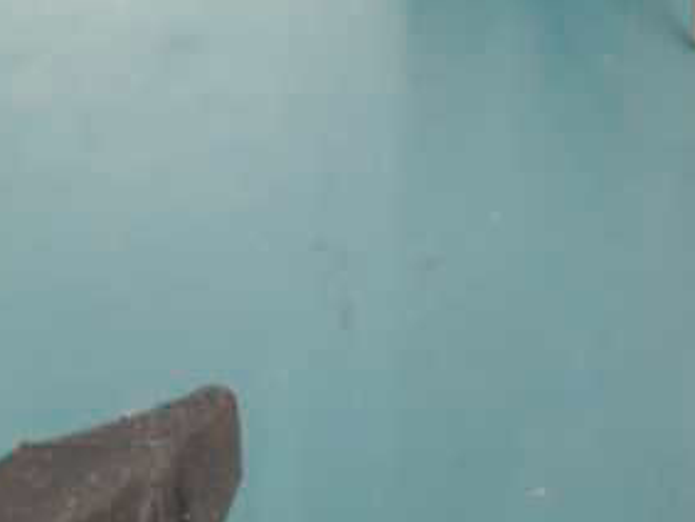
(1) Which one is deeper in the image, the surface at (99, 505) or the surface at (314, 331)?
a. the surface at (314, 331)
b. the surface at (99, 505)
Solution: a. the surface at (314, 331)
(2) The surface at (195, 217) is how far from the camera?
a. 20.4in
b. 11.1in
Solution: b. 11.1in
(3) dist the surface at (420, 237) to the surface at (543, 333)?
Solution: 1.1in
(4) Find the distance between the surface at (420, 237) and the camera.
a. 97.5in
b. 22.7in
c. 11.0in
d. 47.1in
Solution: c. 11.0in
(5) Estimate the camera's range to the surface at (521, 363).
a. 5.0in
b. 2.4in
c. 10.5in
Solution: c. 10.5in
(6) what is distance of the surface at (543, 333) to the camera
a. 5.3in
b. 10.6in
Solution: b. 10.6in
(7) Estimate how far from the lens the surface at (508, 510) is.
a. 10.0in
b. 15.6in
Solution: a. 10.0in
